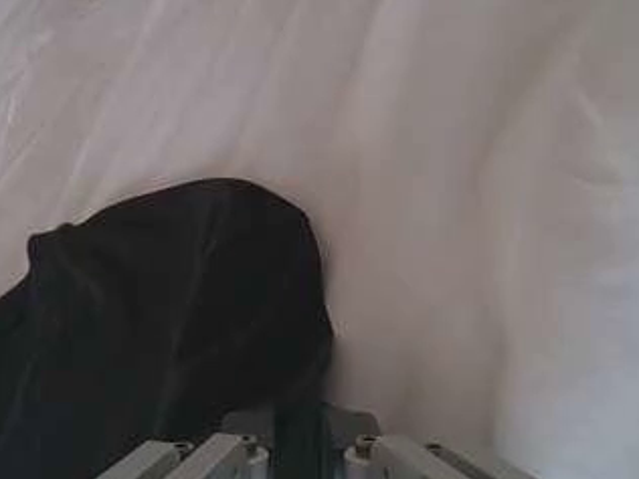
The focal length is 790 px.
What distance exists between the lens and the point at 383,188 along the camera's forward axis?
0.31 m

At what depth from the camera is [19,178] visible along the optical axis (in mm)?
555

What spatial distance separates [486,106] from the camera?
0.30 m

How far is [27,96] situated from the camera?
65.8 cm

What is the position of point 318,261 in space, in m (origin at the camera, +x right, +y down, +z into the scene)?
(-0.001, 0.009, 0.304)

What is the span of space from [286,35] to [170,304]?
16.8 cm

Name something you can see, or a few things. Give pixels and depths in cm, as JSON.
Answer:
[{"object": "shirt", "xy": [128, 342], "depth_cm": 34.9}]

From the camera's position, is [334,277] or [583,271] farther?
[334,277]

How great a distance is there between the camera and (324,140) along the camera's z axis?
1.162ft

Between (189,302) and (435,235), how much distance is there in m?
0.12

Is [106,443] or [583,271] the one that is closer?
[583,271]

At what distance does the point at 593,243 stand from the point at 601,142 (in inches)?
1.59

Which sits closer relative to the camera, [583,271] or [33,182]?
[583,271]

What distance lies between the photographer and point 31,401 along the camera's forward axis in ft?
1.20

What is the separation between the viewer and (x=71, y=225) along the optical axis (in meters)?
0.42

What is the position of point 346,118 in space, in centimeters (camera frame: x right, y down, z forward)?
(1.1, -5.4, 35.5)

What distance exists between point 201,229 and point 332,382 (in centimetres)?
12.7

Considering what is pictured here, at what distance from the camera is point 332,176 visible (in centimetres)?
33.5
